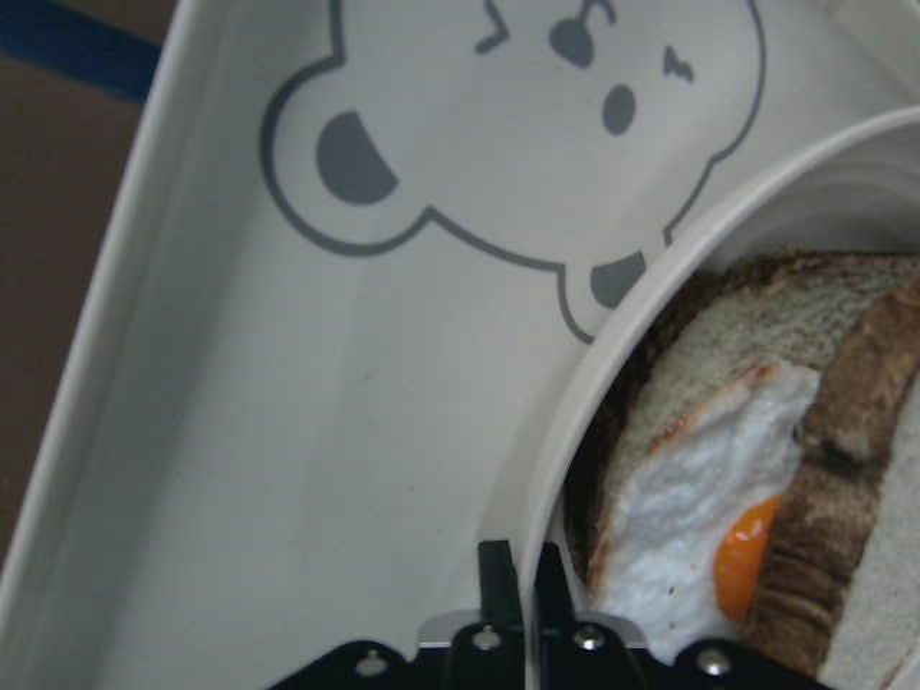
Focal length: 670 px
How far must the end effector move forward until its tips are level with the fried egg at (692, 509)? Roughly 1.3 cm.
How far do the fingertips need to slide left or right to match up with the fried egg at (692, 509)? 4.6 cm to the right or so.
